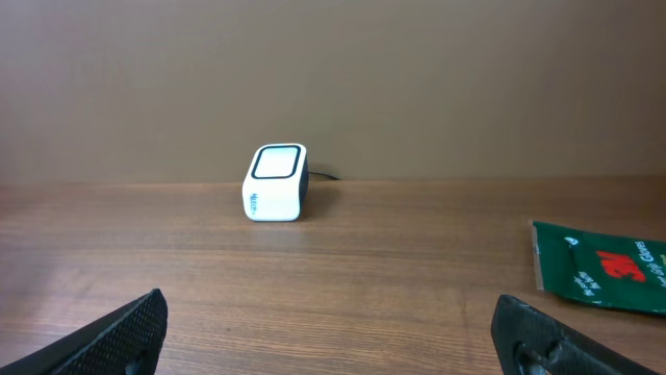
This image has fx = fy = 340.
fingertip approach offset of the packet: 20.9 centimeters
the packet left/right from fingers: right: 28.0 centimeters
